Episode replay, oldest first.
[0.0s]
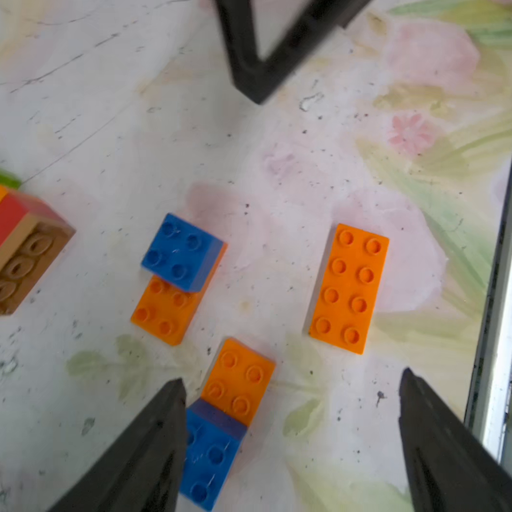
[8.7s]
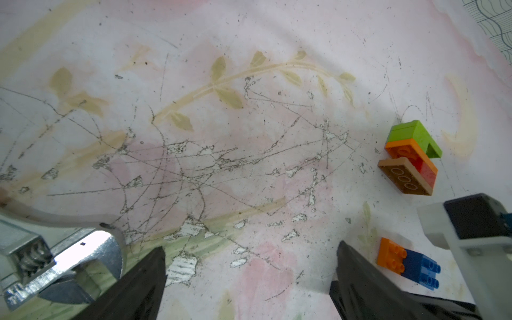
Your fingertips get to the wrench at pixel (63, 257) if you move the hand 11.2cm to the left, 1.1cm down and 0.7cm forward.
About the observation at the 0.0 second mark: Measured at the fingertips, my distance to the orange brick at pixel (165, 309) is 12.6cm.
